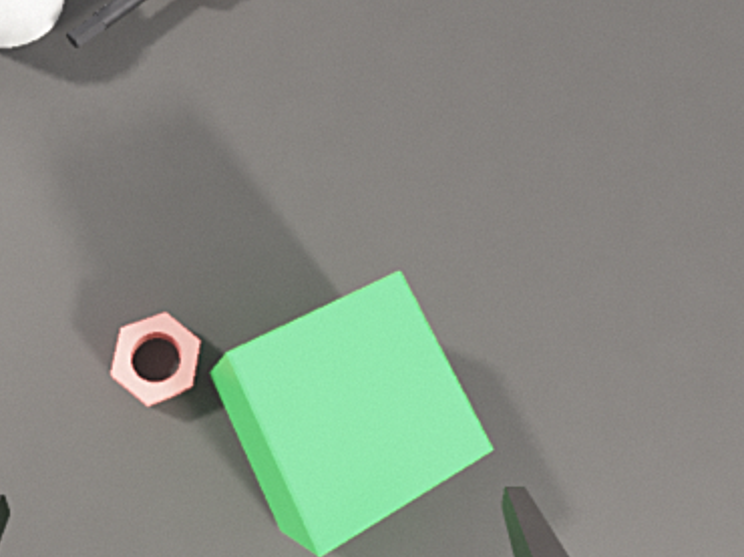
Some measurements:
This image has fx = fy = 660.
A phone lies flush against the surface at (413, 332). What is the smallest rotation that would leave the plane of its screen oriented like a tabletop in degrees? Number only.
0
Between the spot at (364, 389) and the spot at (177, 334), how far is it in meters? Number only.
0.052
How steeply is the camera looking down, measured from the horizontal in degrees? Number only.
68
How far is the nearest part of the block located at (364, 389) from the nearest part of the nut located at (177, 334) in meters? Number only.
0.004
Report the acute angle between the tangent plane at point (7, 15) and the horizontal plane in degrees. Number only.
90
